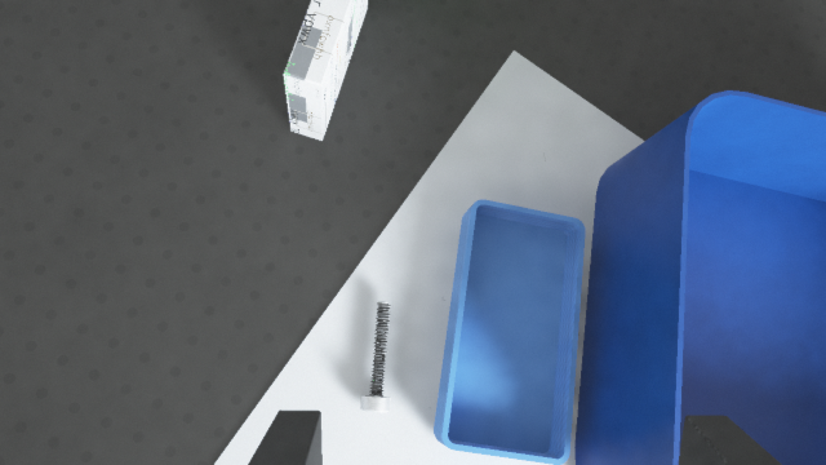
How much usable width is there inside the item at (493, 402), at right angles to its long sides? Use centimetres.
6.1 centimeters
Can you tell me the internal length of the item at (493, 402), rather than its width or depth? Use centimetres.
12.5 centimeters
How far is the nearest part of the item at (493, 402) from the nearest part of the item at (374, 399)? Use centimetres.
2.6 centimeters
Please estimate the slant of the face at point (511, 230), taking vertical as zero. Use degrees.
90 degrees
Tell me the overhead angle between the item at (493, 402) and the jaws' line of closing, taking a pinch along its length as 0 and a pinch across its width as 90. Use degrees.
82 degrees
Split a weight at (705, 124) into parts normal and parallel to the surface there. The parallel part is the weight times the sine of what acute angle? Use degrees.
90 degrees
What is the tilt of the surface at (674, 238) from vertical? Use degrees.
0 degrees
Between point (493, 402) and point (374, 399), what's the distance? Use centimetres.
6.7 centimeters
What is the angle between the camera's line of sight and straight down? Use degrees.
17 degrees
